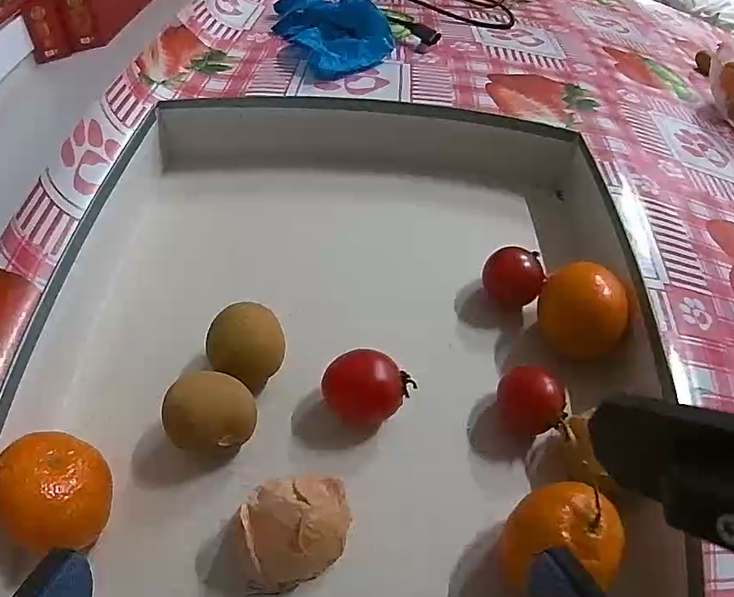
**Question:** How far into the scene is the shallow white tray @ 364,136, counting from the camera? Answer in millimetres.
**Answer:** approx. 243 mm

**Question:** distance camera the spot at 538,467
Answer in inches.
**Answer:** approx. 6.2 in

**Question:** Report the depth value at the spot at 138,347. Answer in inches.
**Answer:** approx. 7.1 in

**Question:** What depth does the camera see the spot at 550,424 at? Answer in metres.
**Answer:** approx. 0.154 m

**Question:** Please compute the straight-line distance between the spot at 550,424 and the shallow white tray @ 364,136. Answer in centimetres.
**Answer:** approx. 15.7 cm

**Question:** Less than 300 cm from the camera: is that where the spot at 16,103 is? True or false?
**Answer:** true

